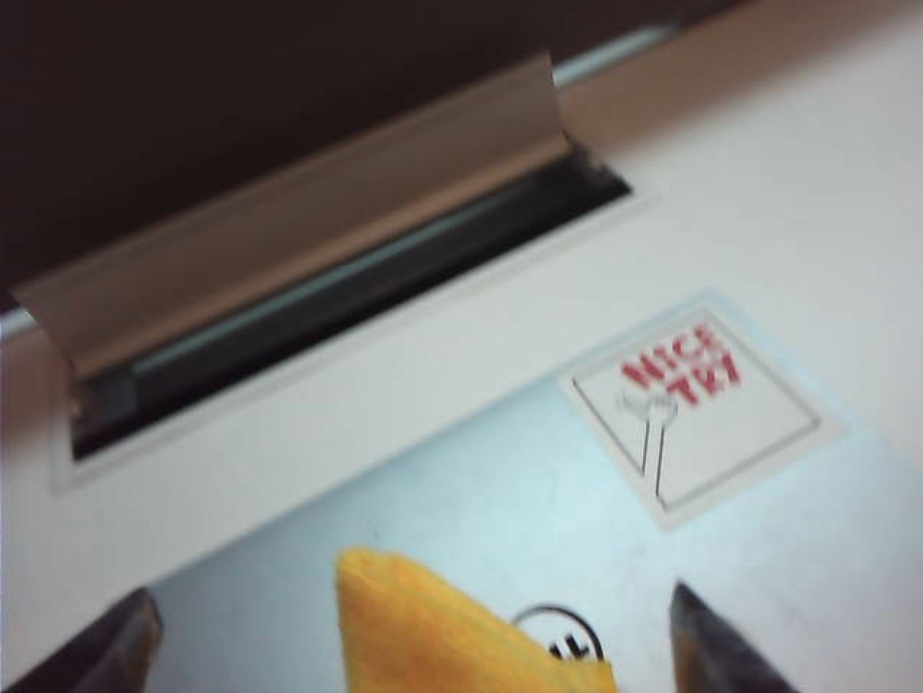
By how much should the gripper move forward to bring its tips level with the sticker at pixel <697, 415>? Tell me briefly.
About 6.9 inches, forward only.
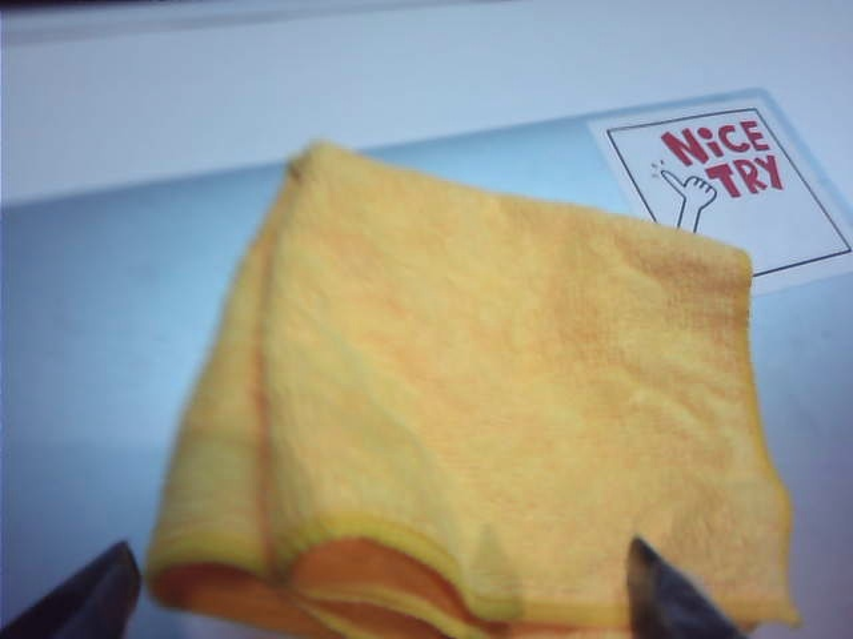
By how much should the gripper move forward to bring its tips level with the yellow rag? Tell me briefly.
About 3.5 inches, forward only.
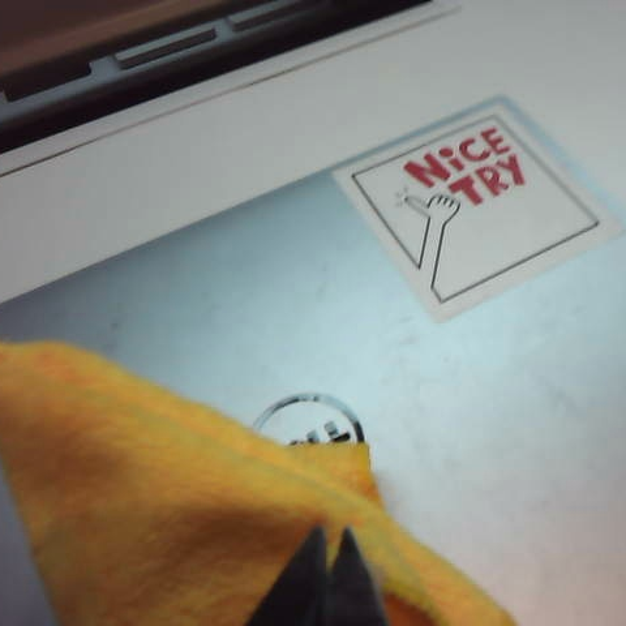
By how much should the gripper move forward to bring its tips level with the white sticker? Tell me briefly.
About 6.9 inches, forward only.
